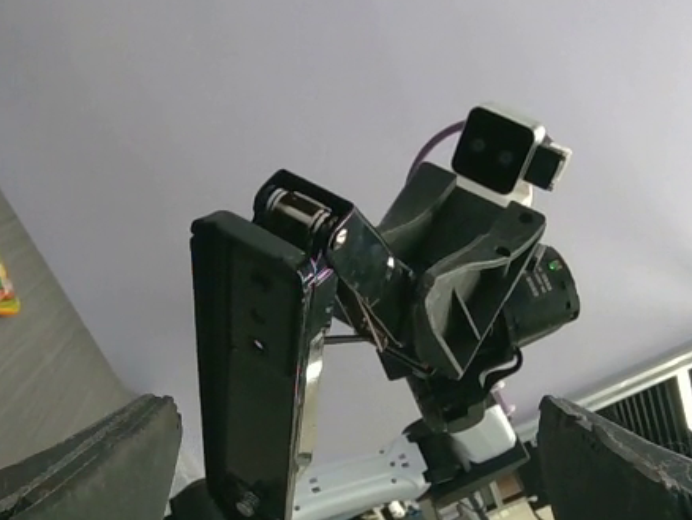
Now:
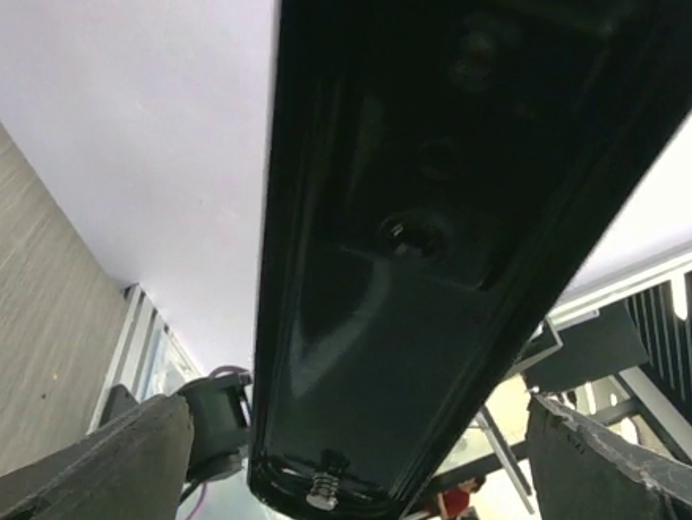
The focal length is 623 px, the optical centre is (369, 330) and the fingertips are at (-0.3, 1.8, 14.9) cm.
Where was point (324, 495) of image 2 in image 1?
[247, 505]
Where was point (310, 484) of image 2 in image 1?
[243, 497]
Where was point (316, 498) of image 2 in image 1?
[242, 506]
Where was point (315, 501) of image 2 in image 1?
[241, 508]
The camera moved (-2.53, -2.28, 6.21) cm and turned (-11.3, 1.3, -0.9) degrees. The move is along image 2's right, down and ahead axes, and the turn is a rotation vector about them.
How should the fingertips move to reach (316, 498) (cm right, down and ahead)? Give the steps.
Match in image 1: (242, 506)
Lens distortion: small
Without the rotation = (242, 506) rotated by (11.3, -1.3, 0.9) degrees = (230, 377)
Parallax in y = 377 - 498 = -121 px
Pixels from centre = 377 - 330 = 47 px
Depth = (focal length * move down - pixels from centre * move ahead) / parallax = (623 * (-2.28) - 47 * 6.21) / (-121) = (-1420.44 - 291.87) / (-121) = -1712.31 / (-121) = 14.2 cm
Right of the camera = (x - centre x) * depth / focal length = (316 - 369) * 14.2 / 623 = -1.2 cm
Down from the camera = (y - centre y) * depth / focal length = (498 - 330) * 14.2 / 623 = 3.8 cm
Offset = (right, down, depth) - fingertips = (-1.2, 3.8, 14.2) - (-0.3, 1.8, 14.9) = (-0.9, 2.0, -0.7) cm
Between the fingers? yes
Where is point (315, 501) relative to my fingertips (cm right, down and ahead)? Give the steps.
Match in image 1: (241, 508)
Lens distortion: small
Without the rotation = (241, 508) rotated by (11.3, -1.3, 0.9) degrees = (229, 379)
Parallax in y = 379 - 501 = -122 px
Pixels from centre = 379 - 330 = 49 px
Depth = (focal length * move down - pixels from centre * move ahead) / parallax = (623 * (-2.28) - 49 * 6.21) / (-122) = (-1420.44 - 304.29) / (-122) = -1724.73 / (-122) = 14.1 cm
Right of the camera = (x - centre x) * depth / focal length = (315 - 369) * 14.1 / 623 = -1.2 cm
Down from the camera = (y - centre y) * depth / focal length = (501 - 330) * 14.1 / 623 = 3.9 cm
Offset = (right, down, depth) - fingertips = (-1.2, 3.9, 14.1) - (-0.3, 1.8, 14.9) = (-0.9, 2.1, -0.8) cm
Between the fingers? yes
